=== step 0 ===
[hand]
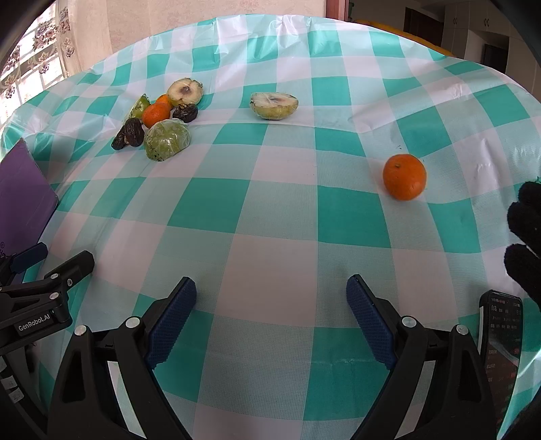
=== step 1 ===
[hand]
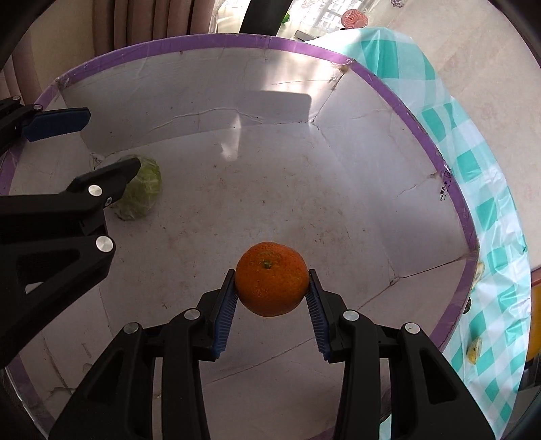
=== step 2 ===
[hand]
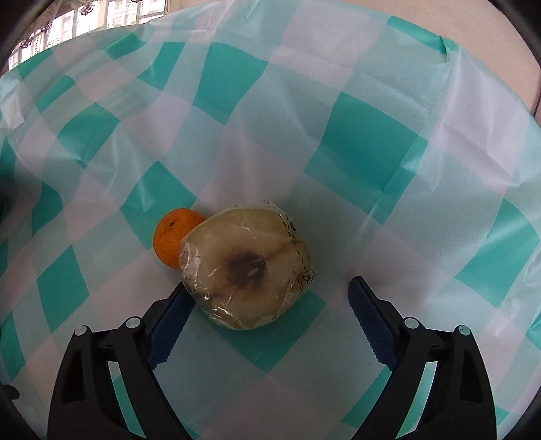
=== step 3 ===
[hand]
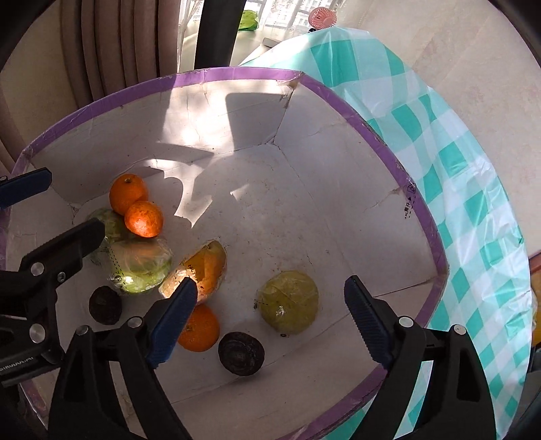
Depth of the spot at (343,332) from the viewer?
0.166 m
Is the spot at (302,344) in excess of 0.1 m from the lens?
Yes
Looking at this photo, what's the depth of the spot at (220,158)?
0.246 m
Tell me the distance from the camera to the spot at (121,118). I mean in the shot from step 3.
0.134 m
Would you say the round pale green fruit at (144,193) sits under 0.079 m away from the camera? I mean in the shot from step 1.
No
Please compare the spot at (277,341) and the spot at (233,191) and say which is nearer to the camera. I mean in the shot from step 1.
The spot at (277,341)
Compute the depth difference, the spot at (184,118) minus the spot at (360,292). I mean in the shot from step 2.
0.047 m
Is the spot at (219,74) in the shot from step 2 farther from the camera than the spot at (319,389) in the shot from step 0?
Yes
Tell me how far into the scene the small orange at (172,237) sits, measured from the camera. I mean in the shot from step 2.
0.106 m
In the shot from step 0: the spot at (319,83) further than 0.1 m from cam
Yes
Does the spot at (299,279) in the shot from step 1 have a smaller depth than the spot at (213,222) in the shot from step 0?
Yes
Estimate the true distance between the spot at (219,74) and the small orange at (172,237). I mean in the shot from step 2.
0.118 m
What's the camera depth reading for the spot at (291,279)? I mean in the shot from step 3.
0.184 m
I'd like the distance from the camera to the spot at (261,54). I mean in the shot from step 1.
0.149 m
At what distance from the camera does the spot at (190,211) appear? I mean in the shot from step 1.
0.178 m
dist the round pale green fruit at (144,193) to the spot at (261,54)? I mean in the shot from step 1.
0.166 m
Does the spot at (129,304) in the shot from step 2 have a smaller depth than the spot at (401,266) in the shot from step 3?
Yes
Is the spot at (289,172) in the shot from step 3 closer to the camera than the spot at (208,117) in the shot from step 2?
No
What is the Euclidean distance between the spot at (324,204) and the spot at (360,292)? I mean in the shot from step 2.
0.053 m
